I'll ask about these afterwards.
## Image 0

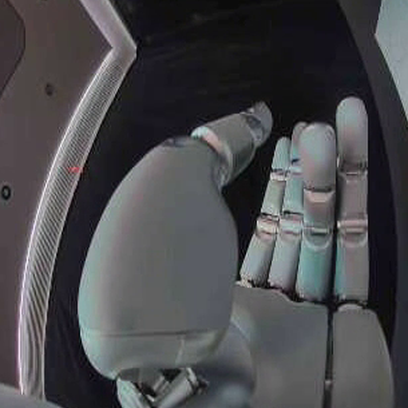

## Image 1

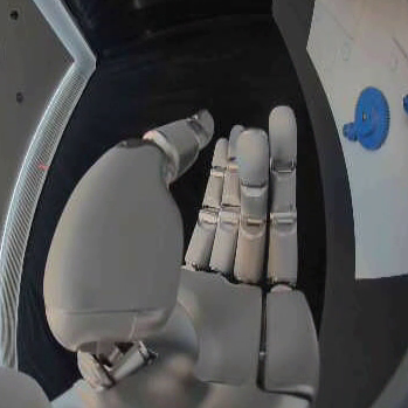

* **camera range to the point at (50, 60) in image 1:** 2.7 feet
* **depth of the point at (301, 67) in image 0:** 2.4 feet
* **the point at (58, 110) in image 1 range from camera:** 3.4 feet
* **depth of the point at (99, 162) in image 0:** 4.5 feet
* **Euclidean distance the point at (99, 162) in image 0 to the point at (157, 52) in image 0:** 3.0 feet
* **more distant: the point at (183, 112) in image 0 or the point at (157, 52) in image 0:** the point at (157, 52) in image 0
